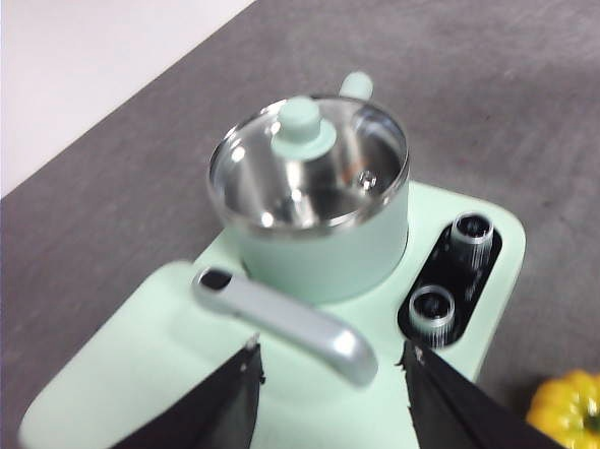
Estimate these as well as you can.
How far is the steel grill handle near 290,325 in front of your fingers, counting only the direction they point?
15 cm more.

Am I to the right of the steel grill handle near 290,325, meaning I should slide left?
yes

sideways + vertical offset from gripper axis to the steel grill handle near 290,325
The gripper should go 3 cm left and 8 cm down.

